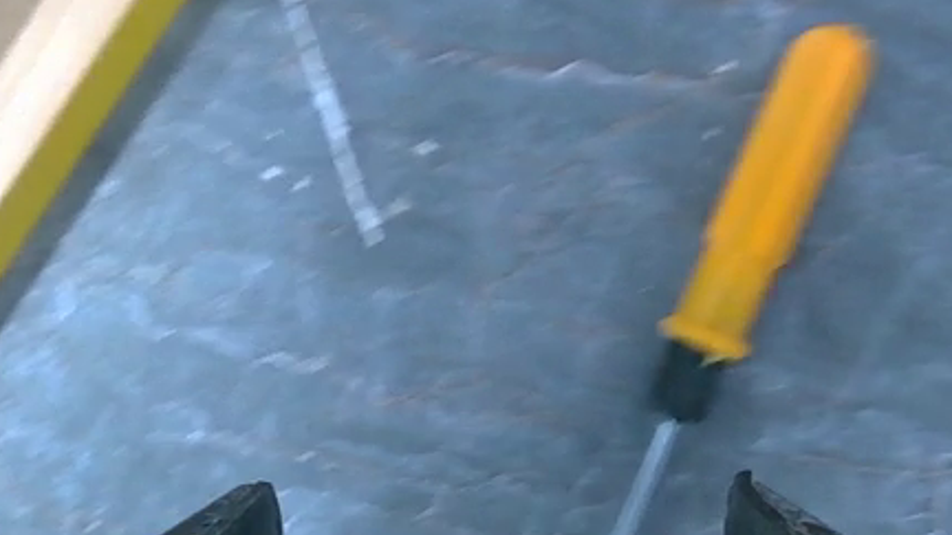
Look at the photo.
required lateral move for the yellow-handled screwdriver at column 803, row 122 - Right
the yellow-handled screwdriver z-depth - 19.9 centimeters
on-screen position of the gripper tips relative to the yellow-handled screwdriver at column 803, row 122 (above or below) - Below
